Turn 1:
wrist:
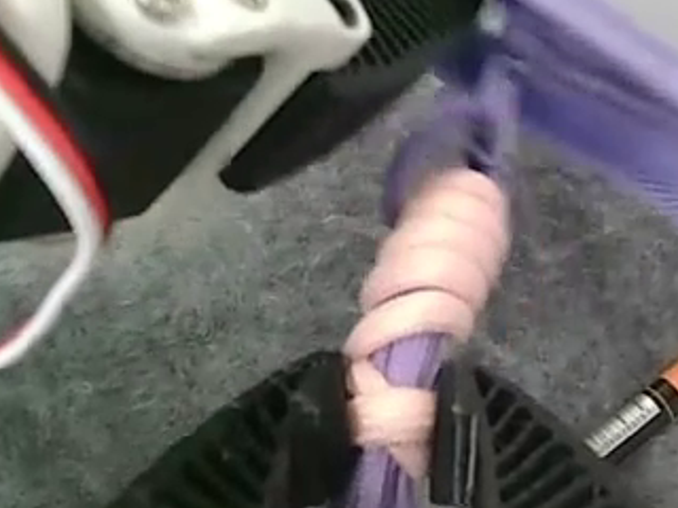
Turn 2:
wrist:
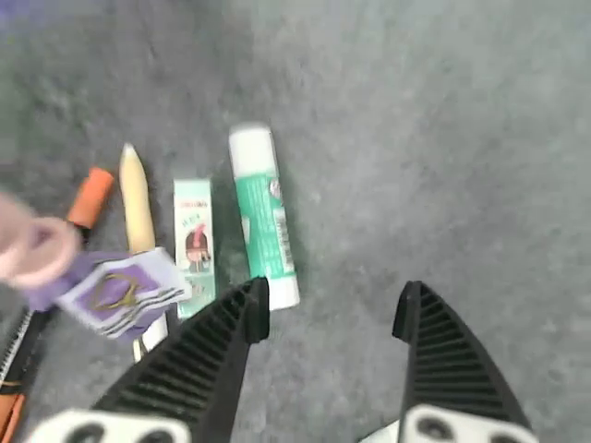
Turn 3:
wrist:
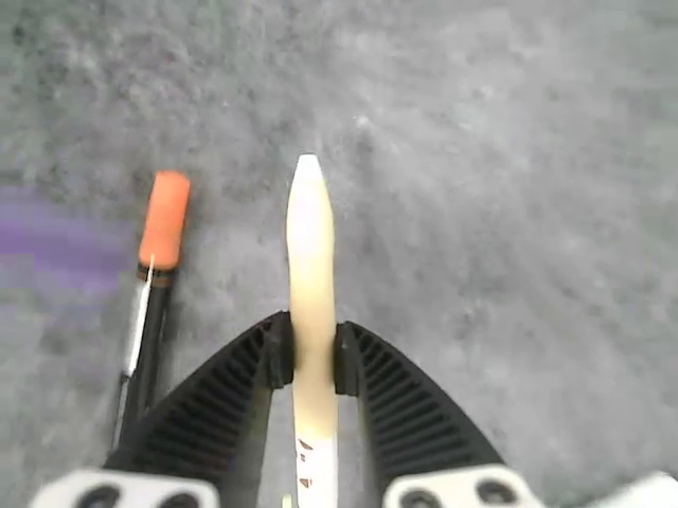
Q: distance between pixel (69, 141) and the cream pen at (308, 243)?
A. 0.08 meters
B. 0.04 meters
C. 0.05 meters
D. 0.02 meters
A
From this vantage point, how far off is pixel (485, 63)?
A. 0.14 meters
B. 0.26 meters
A
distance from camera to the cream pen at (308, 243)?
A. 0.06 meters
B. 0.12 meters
B
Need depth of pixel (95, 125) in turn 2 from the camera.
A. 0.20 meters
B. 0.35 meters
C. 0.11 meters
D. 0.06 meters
A
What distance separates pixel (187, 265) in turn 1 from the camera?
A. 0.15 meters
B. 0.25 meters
B
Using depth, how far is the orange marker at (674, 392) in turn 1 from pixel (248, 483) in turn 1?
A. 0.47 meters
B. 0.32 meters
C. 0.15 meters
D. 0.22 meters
C
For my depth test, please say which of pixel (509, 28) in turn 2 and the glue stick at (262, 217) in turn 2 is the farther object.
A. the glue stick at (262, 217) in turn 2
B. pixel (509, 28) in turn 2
B
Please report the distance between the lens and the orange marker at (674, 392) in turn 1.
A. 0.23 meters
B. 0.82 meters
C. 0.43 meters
A
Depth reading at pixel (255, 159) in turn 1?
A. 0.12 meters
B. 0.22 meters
A
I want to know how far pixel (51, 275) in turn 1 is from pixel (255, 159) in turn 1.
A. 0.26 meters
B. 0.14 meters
B
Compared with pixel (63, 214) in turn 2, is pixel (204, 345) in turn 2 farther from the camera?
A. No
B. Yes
A
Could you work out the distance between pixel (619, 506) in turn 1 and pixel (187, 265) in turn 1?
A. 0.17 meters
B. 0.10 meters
A
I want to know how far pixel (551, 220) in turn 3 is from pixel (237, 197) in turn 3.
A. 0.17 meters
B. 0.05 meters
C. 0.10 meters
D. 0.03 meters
C
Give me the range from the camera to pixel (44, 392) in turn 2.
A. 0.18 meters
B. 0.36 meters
A
